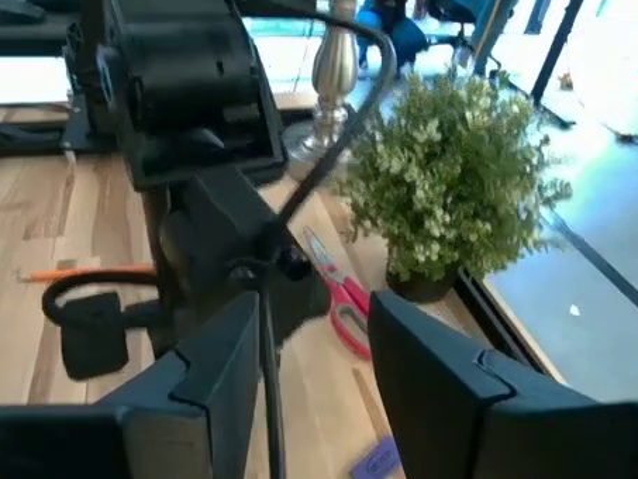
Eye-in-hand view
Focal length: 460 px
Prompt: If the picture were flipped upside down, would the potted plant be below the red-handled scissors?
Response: yes

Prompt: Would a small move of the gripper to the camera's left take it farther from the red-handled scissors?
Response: yes

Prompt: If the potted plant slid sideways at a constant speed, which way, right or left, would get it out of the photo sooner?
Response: right

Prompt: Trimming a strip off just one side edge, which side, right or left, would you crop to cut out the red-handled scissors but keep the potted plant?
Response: left

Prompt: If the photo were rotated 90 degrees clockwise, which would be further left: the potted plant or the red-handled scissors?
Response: the red-handled scissors

